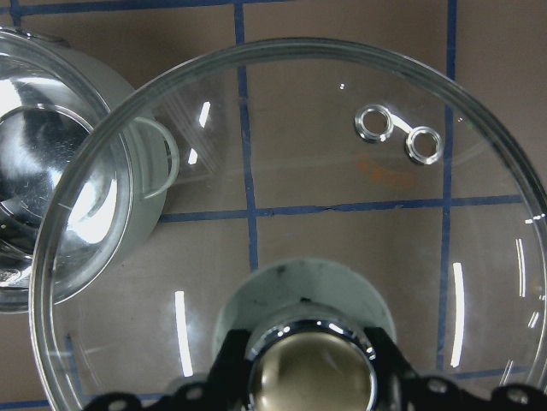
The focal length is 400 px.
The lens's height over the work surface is 47 cm.
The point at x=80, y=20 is 0 cm above the work surface.
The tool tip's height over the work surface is 32 cm.
